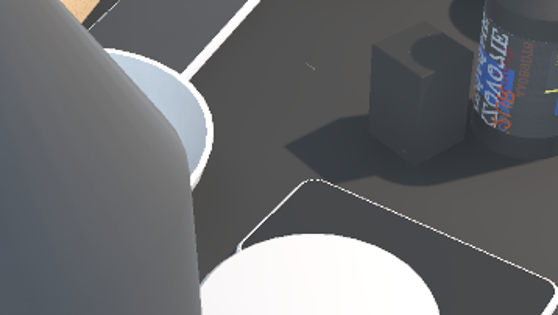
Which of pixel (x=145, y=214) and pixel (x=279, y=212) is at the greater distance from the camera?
pixel (x=279, y=212)
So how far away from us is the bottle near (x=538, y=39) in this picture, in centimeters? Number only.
56.2
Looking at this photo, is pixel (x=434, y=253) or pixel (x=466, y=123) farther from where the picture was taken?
pixel (x=466, y=123)
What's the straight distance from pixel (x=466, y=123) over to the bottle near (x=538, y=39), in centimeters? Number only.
8.6
